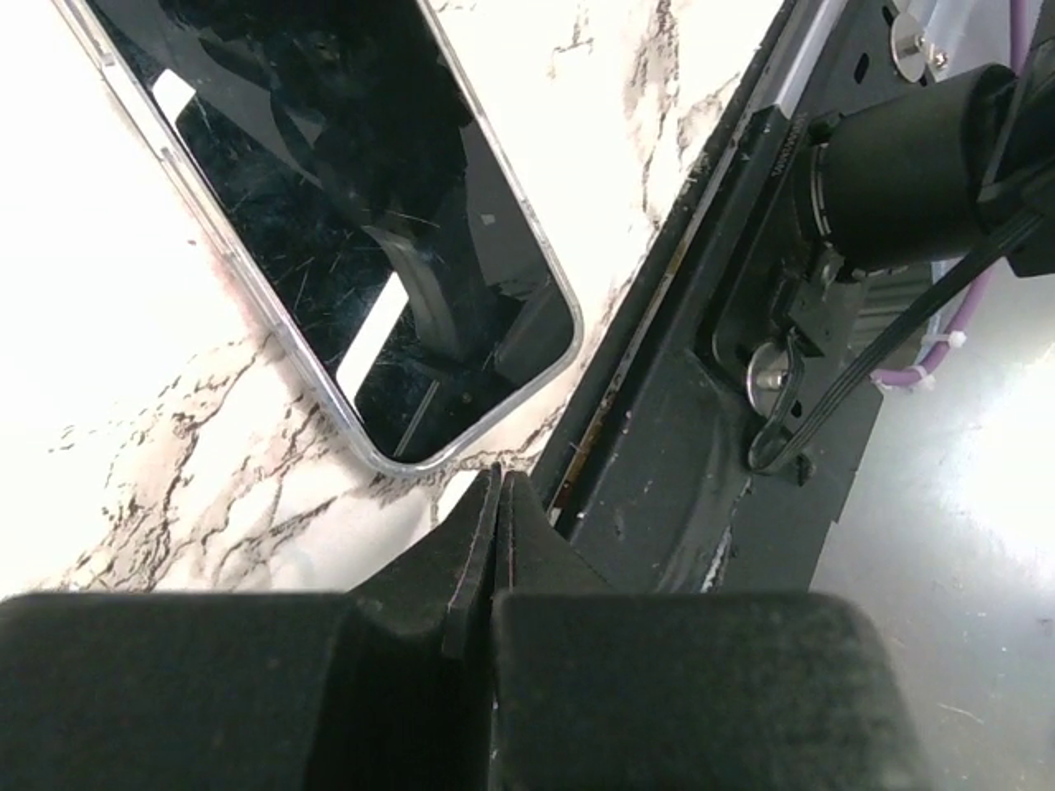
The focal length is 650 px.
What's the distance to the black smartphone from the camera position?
approximately 0.153 m

